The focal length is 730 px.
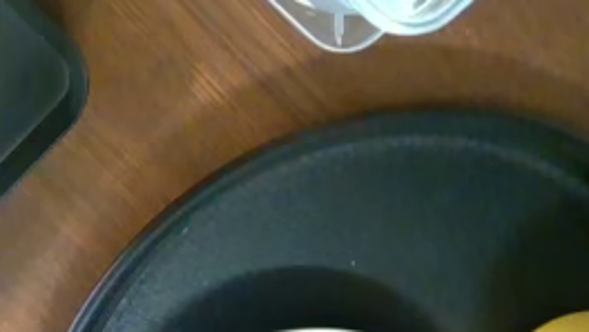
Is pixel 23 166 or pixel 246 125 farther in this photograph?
pixel 246 125

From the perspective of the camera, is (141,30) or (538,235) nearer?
(141,30)

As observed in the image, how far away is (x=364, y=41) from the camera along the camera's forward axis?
1.088 feet

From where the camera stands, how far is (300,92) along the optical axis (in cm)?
33.1

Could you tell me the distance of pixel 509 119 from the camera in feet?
1.112

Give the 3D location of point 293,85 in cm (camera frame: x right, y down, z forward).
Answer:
(-0.1, -3.7, 32.9)

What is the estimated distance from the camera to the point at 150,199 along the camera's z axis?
0.322 m

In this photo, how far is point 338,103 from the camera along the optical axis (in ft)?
1.100

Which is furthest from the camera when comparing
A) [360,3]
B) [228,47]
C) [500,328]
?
[500,328]

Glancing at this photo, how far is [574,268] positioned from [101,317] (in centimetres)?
23.4

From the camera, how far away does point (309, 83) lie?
1.085ft

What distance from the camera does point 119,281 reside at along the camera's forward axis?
0.317 m

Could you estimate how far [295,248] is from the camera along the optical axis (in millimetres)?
338

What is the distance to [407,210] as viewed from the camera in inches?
13.68

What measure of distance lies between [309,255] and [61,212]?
11.4cm

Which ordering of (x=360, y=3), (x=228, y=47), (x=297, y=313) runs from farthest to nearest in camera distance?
1. (x=297, y=313)
2. (x=228, y=47)
3. (x=360, y=3)

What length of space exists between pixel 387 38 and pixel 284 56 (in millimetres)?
49

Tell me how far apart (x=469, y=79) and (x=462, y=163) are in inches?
1.59

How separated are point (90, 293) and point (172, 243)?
42 millimetres

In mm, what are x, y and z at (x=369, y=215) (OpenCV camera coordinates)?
(35, 23, 343)

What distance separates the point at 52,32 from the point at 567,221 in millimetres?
261

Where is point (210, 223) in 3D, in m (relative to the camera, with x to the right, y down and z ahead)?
(-0.038, 0.026, 0.327)
